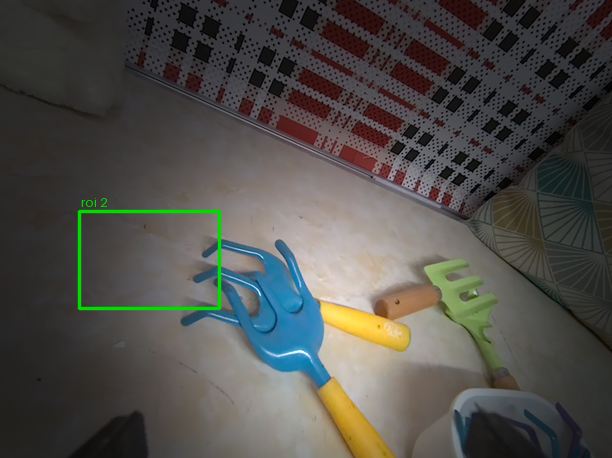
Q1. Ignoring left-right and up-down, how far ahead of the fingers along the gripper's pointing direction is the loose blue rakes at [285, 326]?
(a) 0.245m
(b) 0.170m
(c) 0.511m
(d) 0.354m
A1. b

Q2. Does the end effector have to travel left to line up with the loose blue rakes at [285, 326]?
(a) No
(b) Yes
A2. b

